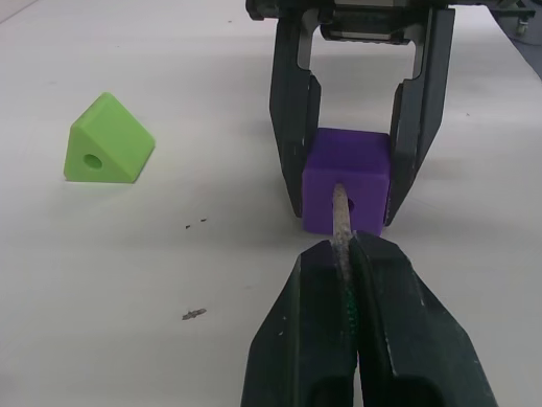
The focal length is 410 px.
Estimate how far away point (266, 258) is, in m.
0.144
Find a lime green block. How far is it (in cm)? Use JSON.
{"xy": [110, 140], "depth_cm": 17.1}
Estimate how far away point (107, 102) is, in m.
0.175
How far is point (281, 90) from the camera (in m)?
0.145
